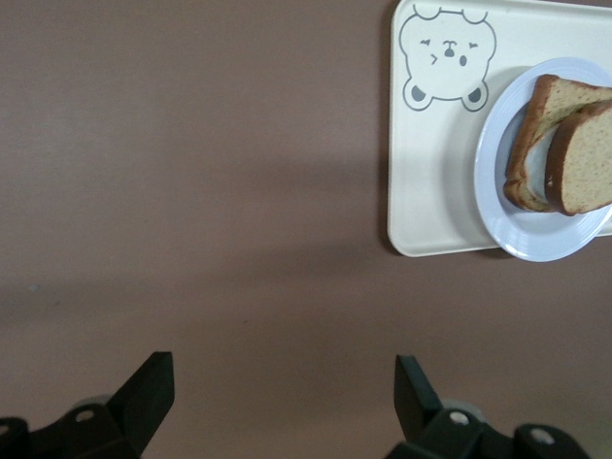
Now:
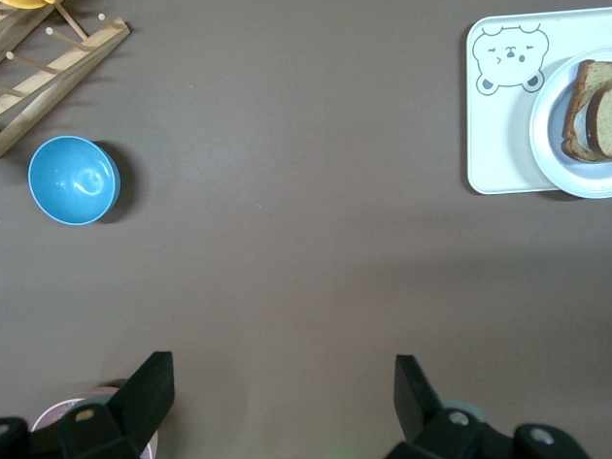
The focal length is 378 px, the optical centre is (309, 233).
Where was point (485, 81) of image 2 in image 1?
[415, 88]
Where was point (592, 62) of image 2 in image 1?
[556, 79]
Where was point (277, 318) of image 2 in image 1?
out of view
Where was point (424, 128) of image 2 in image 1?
[325, 156]
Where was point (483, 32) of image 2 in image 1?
[414, 12]
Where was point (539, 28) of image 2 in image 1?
[486, 19]
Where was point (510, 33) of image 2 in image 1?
[450, 20]
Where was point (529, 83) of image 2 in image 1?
[471, 98]
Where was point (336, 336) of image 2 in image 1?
out of view
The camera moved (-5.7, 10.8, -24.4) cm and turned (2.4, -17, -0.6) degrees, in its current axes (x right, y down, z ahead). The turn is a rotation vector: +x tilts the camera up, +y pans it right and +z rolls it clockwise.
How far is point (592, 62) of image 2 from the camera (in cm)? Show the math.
Same point in image 1: (556, 79)
Lens distortion: small
Without the rotation = (556, 79) rotated by (-2.4, 17, 0.6) degrees = (756, 58)
Shift in x = 756 − 592 = 164 px
Pixels from centre = 756 − 309 = 447 px
Depth = (focal length × move right − pixels from centre × move ahead) / shift = (378 × (-5.7) − 447 × (-24.4)) / 164 = (-2154.6 − (-10906.8)) / 164 = 8752.2 / 164 = 53.4 cm
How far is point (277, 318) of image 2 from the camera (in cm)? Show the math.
Same point in image 1: out of view, so can't triangulate
Depth by eye ≈ 64.9 cm
